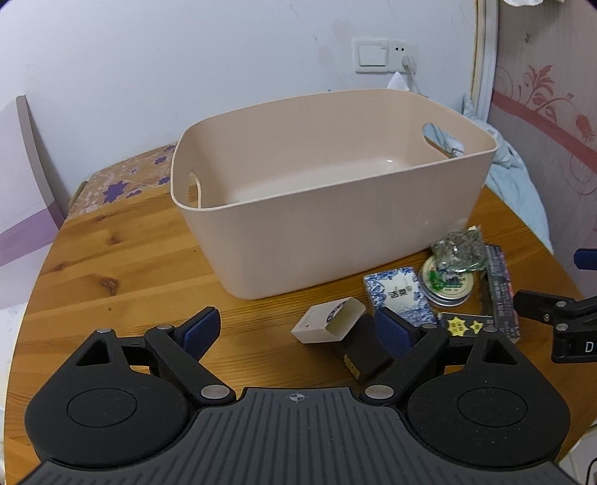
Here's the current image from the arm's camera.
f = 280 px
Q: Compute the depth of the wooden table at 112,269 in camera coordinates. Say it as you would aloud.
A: Three hundred millimetres
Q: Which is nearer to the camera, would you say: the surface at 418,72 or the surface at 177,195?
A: The surface at 177,195
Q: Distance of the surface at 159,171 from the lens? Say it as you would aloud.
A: Four hundred sixty-seven millimetres
